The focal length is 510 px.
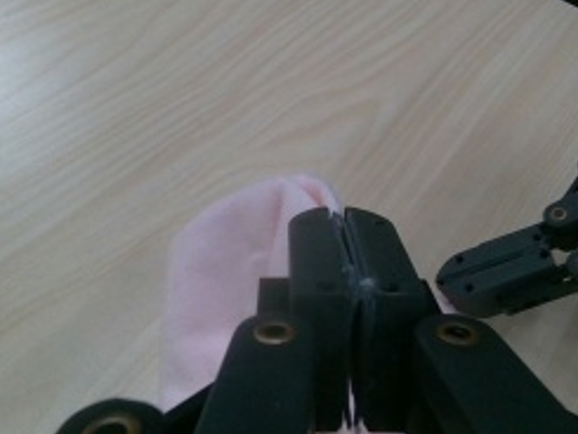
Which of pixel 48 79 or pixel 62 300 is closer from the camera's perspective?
pixel 62 300

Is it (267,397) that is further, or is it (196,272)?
(196,272)

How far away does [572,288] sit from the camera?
0.564 feet

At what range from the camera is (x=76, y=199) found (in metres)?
0.214

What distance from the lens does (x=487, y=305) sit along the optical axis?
181 millimetres

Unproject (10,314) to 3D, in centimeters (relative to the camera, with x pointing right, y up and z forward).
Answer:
(-10.0, -3.5, 18.2)

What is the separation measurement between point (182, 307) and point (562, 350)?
149mm

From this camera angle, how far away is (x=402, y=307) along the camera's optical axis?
3.00 inches

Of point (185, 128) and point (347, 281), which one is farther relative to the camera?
point (185, 128)

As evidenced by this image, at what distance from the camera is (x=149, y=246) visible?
205 millimetres

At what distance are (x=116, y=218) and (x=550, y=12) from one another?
0.312 m

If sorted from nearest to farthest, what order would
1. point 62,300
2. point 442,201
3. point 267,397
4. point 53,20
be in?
1. point 267,397
2. point 62,300
3. point 442,201
4. point 53,20

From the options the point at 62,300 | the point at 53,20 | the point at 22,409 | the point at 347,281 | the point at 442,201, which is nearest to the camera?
the point at 347,281

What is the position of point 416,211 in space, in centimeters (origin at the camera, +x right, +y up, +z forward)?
(5.7, 0.3, 23.2)

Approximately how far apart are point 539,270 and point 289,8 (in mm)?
217

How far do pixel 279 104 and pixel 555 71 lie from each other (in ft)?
0.566

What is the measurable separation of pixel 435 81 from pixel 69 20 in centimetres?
20.4

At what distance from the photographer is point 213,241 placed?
20.0cm

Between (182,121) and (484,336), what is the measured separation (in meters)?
0.203

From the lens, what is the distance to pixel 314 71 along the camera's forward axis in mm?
278

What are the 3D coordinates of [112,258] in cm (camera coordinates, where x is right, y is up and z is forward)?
(-6.9, -1.6, 20.0)

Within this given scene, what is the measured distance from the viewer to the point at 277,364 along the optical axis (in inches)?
2.55

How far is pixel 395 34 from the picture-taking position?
0.307 meters
